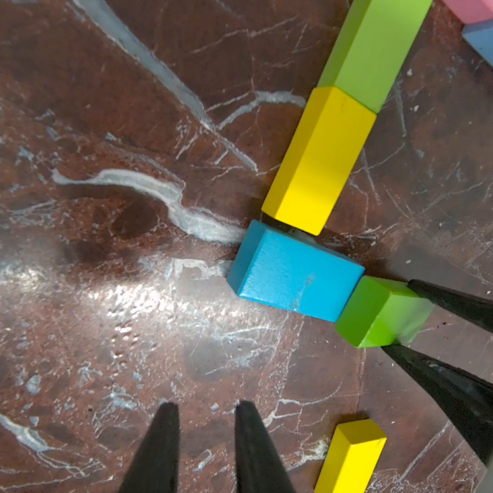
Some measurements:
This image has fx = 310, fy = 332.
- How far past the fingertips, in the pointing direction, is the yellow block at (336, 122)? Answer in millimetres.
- Roughly 63 millimeters.
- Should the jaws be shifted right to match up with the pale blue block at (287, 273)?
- Yep.
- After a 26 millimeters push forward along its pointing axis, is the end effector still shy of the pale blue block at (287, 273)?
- Yep.
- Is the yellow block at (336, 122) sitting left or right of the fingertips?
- Right.
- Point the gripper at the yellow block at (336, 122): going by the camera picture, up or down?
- Up.
